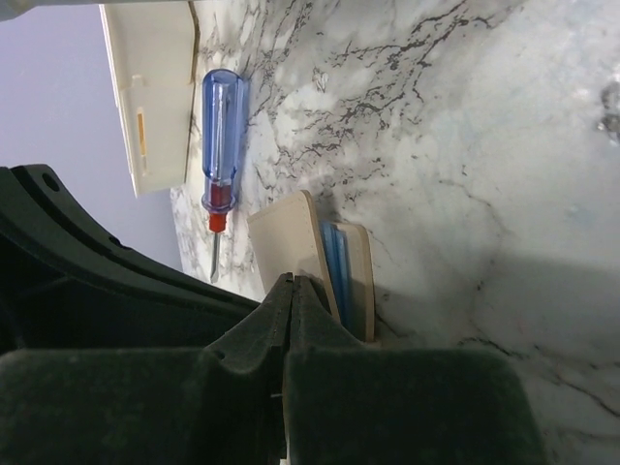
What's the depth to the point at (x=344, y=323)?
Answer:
about 14.0 cm
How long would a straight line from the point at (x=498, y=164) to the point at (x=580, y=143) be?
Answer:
about 1.7 cm
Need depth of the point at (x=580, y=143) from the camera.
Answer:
about 6.5 cm
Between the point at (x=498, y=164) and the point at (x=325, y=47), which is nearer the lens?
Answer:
the point at (x=498, y=164)
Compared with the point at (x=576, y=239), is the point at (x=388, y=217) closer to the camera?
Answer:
no
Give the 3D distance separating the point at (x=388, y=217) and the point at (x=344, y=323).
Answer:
about 4.5 cm
